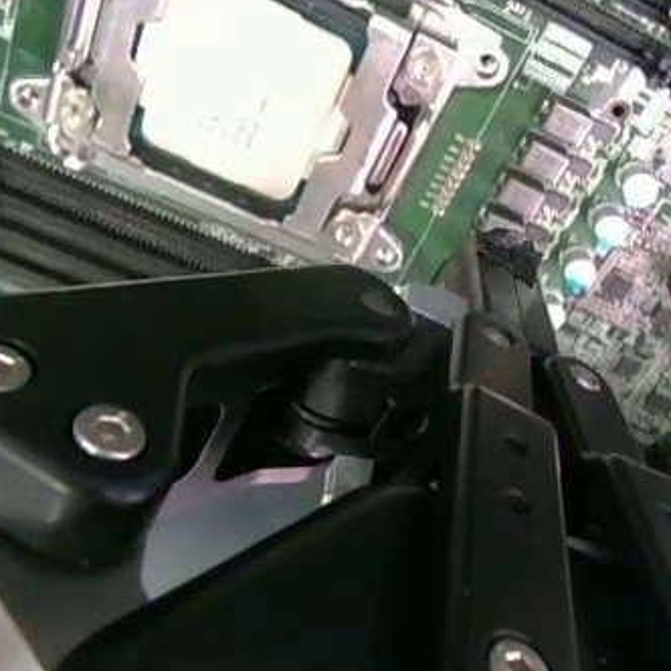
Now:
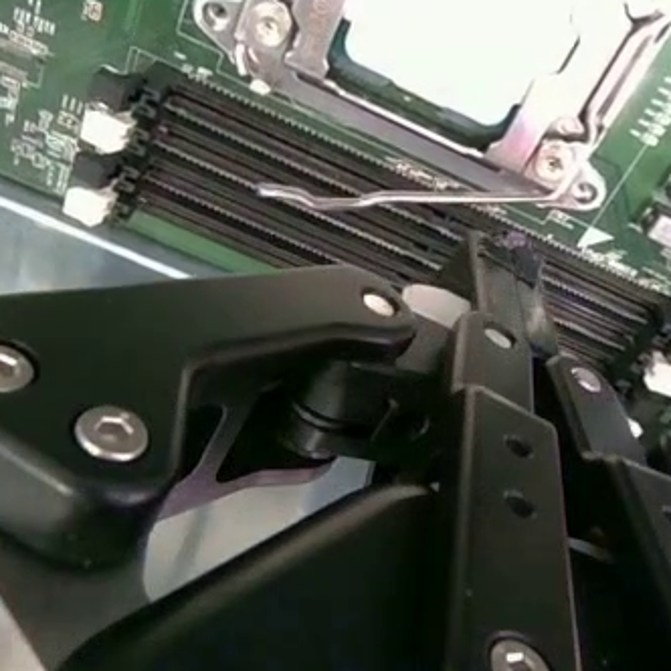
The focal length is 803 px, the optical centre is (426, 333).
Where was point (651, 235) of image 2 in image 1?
hidden
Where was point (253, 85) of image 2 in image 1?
[68, 161]
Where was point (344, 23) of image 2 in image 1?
[139, 109]
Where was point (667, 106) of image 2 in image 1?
[449, 180]
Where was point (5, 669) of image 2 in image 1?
on the gripper
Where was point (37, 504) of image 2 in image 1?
on the gripper
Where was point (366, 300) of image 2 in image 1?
on the gripper
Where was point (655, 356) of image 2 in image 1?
hidden
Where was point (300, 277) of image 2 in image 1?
on the gripper
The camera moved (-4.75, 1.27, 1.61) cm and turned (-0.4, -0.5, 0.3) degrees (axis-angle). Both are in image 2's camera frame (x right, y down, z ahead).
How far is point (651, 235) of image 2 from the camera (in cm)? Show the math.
Same point in image 1: hidden, so can't triangulate
Estimated depth ≈ 19.3 cm
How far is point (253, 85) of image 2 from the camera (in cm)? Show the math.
Same point in image 1: (68, 161)
Lens distortion: small
Without the rotation = (68, 161) rotated by (0.4, 0.5, -0.3) degrees = (75, 158)
Disparity in x = 75 − 253 = -178 px
Pixels from centre = 75 − 426 = -351 px
Depth = (focal length × move right − pixels from centre × move ahead) ÷ disparity = (803 × (-4.75) − (-351) × 1.61) ÷ (-178) = (-3814.25 − (-565.11)) ÷ (-178) = -3249.14 ÷ (-178) = 18.3 cm
